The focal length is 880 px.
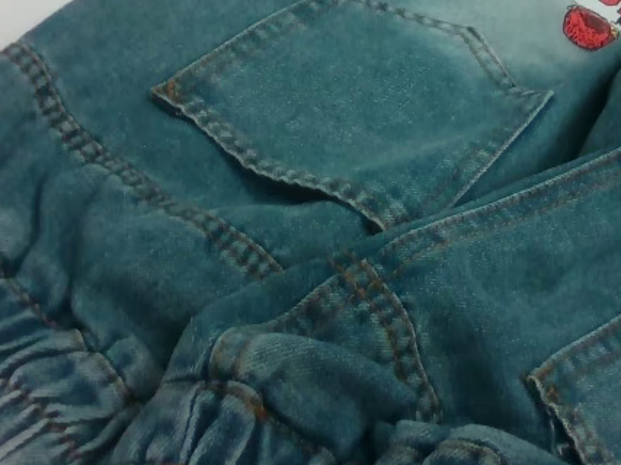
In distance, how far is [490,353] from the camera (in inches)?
10.76

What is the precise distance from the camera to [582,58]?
0.383 m

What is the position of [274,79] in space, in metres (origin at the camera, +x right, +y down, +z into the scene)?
(-0.014, -0.059, 0.336)

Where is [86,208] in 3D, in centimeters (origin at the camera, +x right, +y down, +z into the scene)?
(-7.0, -0.8, 27.7)

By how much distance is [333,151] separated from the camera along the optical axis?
0.320 meters

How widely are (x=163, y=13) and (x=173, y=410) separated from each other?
16.9 cm

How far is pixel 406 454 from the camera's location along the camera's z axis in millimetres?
234

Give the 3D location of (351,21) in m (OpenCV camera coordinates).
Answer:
(0.017, -0.088, 0.367)

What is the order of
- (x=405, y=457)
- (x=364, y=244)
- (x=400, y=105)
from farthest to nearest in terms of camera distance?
(x=400, y=105)
(x=364, y=244)
(x=405, y=457)

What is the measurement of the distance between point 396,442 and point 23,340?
4.15 inches

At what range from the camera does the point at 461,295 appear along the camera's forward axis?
27.8 cm

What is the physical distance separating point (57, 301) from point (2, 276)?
0.018 m

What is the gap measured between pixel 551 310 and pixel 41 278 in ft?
0.524

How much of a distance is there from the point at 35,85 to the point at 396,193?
12.6 cm

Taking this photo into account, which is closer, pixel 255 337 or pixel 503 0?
pixel 255 337

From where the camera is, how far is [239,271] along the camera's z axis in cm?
26.6

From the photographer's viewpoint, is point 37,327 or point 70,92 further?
point 70,92

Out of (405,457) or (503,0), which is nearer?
(405,457)

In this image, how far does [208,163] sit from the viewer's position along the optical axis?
0.304 meters

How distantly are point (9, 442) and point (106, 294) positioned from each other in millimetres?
49

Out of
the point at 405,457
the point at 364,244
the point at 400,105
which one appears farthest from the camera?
the point at 400,105

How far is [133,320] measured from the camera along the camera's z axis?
255 mm

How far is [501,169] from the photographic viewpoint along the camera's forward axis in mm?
314
